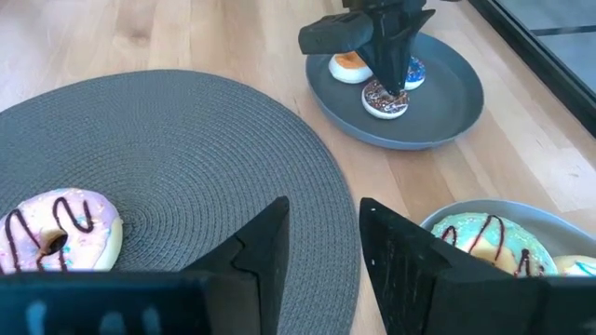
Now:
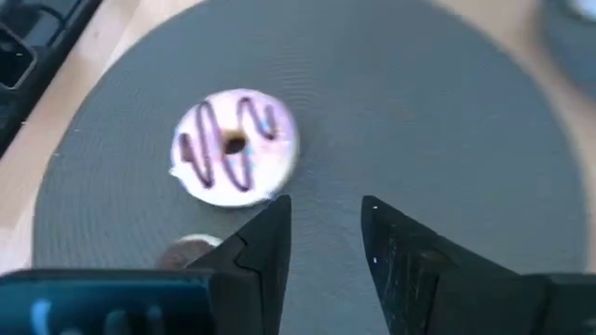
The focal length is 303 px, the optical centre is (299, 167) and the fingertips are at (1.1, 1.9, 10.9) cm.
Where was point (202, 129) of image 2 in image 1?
[12, 238]
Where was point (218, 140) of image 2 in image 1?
[32, 245]
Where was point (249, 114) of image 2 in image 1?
[65, 213]
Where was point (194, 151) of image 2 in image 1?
[3, 262]
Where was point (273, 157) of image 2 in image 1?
[91, 249]
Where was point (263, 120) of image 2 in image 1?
[78, 215]
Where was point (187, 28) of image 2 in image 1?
out of view
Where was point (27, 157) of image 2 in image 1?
out of view
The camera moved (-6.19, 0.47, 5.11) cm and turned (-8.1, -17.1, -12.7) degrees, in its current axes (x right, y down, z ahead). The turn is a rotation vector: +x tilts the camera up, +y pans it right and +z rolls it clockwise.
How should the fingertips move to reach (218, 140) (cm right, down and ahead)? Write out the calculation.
Same point in image 1: (32, 245)
Lens distortion: small
Corrected for the turn = (32, 245) rotated by (8.1, 17.1, 12.7) degrees = (160, 151)
Shift in x = 160 - 218 = -58 px
Pixels from centre = 160 - 299 = -139 px
Depth = (focal length × move right - pixels from centre × move ahead) / shift = (303 × (-6.19) - (-139) × 5.11) / (-58) = (-1875.57 - (-710.29)) / (-58) = -1165.28 / (-58) = 20.1 cm
Right of the camera = (x - centre x) × depth / focal length = (218 - 299) × 20.1 / 303 = -5.4 cm
Down from the camera = (y - centre y) × depth / focal length = (140 - 167) × 20.1 / 303 = -1.8 cm
Offset = (right, down, depth) - fingertips = (-5.4, -1.8, 20.1) - (1.1, 1.9, 10.9) = (-6.5, -3.7, 9.2) cm
Would closing now pinch that exact spot? no
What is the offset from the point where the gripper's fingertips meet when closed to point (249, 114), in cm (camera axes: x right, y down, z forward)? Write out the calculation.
Same point in image 1: (65, 213)
Lens distortion: small
Corrected for the turn = (65, 213) rotated by (8.1, 17.1, 12.7) degrees = (186, 131)
Shift in x = 186 - 249 = -63 px
Pixels from centre = 186 - 299 = -113 px
Depth = (focal length × move right - pixels from centre × move ahead) / shift = (303 × (-6.19) - (-113) × 5.11) / (-63) = (-1875.57 - (-577.43)) / (-63) = -1298.14 / (-63) = 20.6 cm
Right of the camera = (x - centre x) × depth / focal length = (249 - 299) × 20.6 / 303 = -3.4 cm
Down from the camera = (y - centre y) × depth / focal length = (114 - 167) × 20.6 / 303 = -3.6 cm
Offset = (right, down, depth) - fingertips = (-3.4, -3.6, 20.6) - (1.1, 1.9, 10.9) = (-4.5, -5.5, 9.7) cm
Would closing now pinch that exact spot? no
